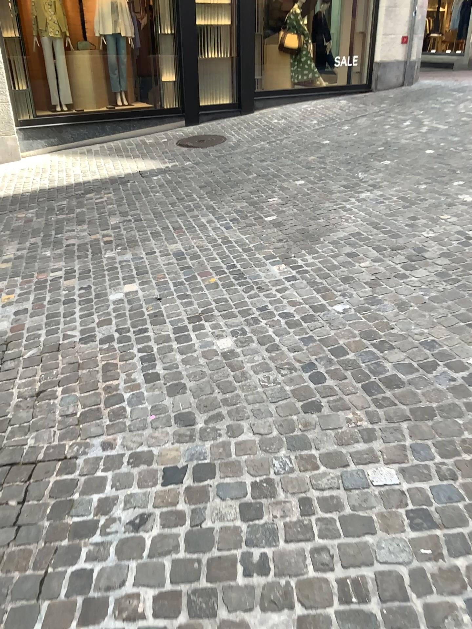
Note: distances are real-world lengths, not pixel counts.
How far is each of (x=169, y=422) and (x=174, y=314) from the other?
99 centimetres

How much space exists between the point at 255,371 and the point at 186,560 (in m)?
1.05

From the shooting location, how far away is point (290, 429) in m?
2.15

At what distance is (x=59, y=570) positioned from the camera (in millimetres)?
1664

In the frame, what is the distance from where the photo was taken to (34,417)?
2.40 meters

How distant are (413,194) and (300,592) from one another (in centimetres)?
388

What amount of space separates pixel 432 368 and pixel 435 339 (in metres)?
0.26

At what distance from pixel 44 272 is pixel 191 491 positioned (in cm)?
265

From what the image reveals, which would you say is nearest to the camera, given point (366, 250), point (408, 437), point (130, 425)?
point (408, 437)

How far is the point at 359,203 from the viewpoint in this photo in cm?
456

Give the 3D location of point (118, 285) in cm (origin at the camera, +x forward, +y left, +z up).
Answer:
(364, 81, 16)

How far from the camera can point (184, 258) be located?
3949 mm

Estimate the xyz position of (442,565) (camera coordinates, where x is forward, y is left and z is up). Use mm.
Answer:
(1546, -612, -759)

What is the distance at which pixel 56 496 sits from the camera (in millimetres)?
1954

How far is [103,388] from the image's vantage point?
2.55 meters

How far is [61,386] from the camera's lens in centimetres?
261

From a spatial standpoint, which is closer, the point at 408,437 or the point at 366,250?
the point at 408,437

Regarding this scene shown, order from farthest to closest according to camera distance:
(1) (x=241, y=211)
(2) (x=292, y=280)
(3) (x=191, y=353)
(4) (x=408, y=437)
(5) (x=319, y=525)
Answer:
(1) (x=241, y=211) → (2) (x=292, y=280) → (3) (x=191, y=353) → (4) (x=408, y=437) → (5) (x=319, y=525)

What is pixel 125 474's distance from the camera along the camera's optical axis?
202 centimetres

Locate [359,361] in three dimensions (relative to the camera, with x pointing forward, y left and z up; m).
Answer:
(2.52, -0.59, -0.26)

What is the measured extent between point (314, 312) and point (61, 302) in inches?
66.6

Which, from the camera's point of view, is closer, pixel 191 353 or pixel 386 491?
pixel 386 491

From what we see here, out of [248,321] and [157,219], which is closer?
[248,321]
